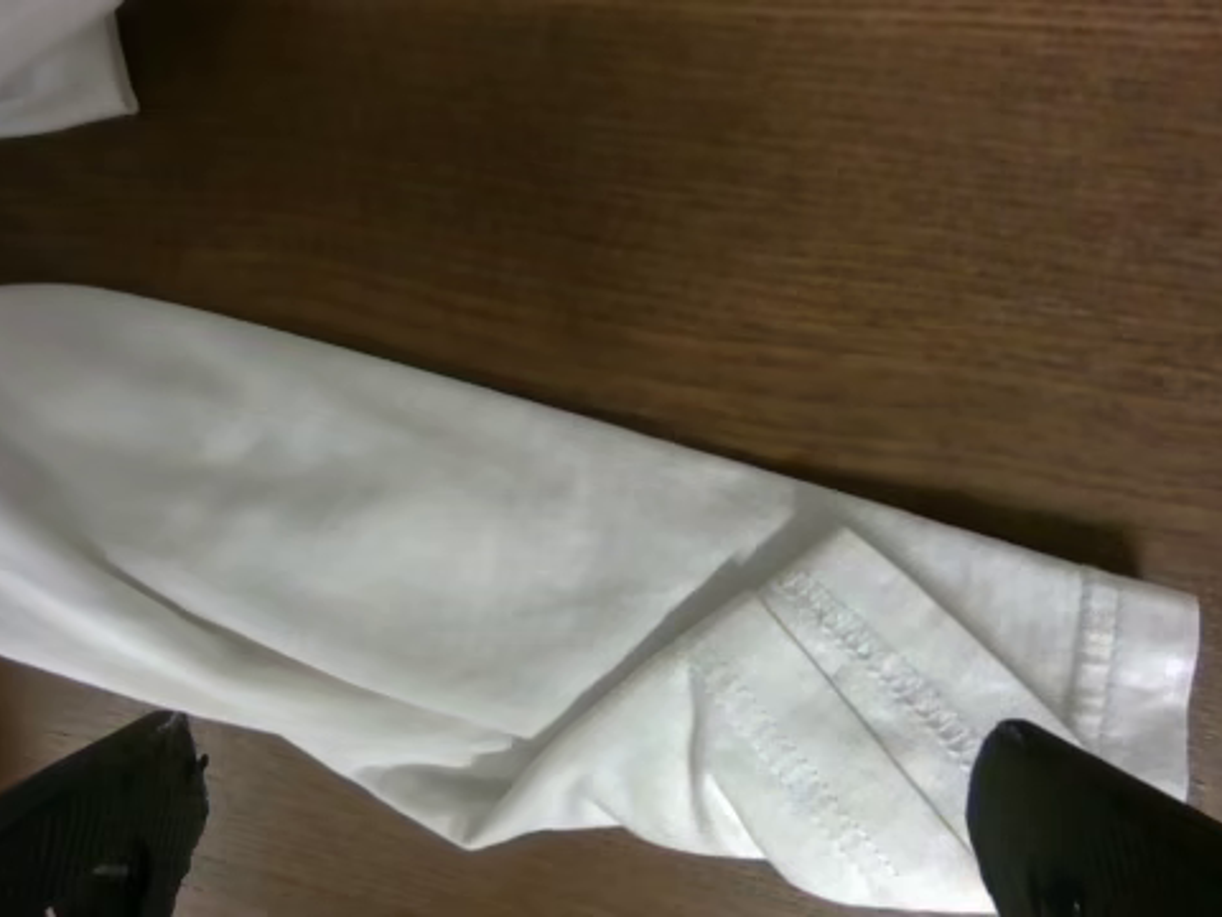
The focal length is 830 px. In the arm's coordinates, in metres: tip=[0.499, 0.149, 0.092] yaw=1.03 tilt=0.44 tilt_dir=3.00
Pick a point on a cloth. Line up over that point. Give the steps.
Cloth: at (579, 627)
Where the gripper would land: (662, 595)
Offset right in the picture ≈ -0.020 m
Offset up in the picture ≈ -0.009 m
Picture right, in the arm's axes = (cos(yaw), sin(yaw)) = (cos(1.03), sin(1.03)) = (0.515, 0.857)
Picture up, in the arm's axes = (-sin(yaw), cos(yaw)) = (-0.857, 0.515)
Move = offset right × picture right + offset up × picture up = -0.020 × (0.515, 0.857) + (-0.009) × (-0.857, 0.515) = (-0.003, -0.022) m
Target = tip + move = (0.499, 0.149) + (-0.003, -0.022) = (0.496, 0.127) m
Length of the move = √((-0.003)² + (-0.022)²) = 0.022 m
Lined up to begin with (within 0.02 m)? 0.022 ≥ 0.02, so no
